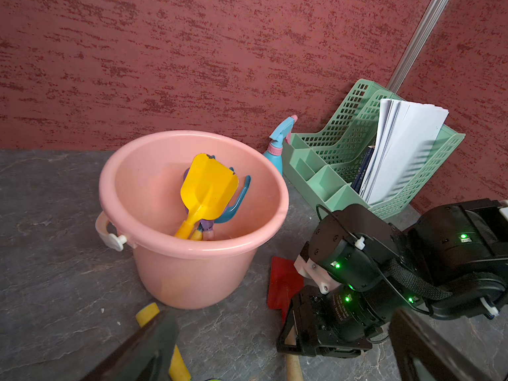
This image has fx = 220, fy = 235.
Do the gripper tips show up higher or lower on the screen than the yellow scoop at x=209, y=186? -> lower
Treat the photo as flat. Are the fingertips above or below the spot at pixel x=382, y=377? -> above
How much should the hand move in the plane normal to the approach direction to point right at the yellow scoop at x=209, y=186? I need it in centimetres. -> left 10.9 / down 5.4
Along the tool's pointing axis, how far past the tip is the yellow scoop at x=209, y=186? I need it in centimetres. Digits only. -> 23.8
